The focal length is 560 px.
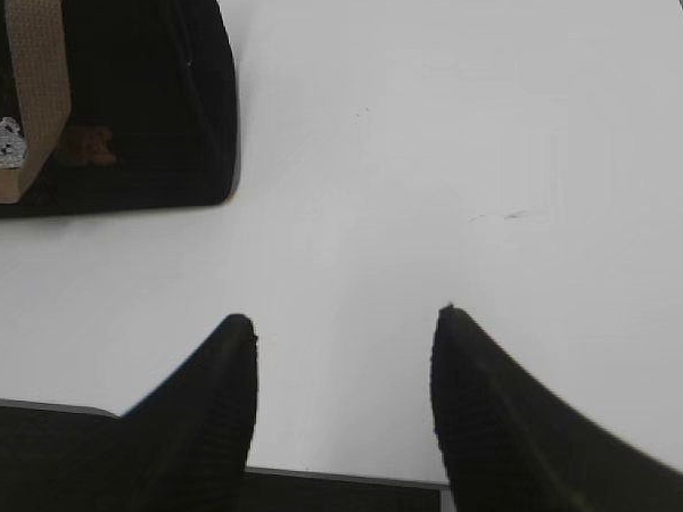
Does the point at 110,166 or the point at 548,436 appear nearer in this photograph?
the point at 548,436

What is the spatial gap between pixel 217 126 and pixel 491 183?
0.651 ft

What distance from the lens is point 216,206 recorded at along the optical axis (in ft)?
1.313

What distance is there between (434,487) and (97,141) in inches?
10.97

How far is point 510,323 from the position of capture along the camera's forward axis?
1.144ft

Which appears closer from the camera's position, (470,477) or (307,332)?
(470,477)

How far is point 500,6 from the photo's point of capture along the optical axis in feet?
1.693

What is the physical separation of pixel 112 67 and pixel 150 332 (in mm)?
157

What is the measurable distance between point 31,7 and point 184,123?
3.88 inches

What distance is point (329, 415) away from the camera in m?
0.321

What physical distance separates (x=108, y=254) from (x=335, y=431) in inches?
7.61

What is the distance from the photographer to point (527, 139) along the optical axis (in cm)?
43.0

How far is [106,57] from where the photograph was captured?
30.0cm

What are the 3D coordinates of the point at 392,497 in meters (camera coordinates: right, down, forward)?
(0.028, 0.131, 0.308)

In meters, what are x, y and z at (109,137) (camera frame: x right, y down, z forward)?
(-0.139, -0.072, 0.339)

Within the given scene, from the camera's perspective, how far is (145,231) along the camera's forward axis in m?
0.389

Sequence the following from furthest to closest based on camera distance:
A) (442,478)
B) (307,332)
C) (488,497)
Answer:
(307,332), (442,478), (488,497)

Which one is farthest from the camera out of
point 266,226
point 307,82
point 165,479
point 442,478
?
point 307,82

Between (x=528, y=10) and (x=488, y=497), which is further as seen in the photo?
(x=528, y=10)

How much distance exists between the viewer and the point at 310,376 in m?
0.334

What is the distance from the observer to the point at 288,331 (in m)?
0.349

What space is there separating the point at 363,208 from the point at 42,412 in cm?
23.4

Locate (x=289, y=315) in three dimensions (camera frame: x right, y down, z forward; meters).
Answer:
(-0.033, 0.038, 0.354)
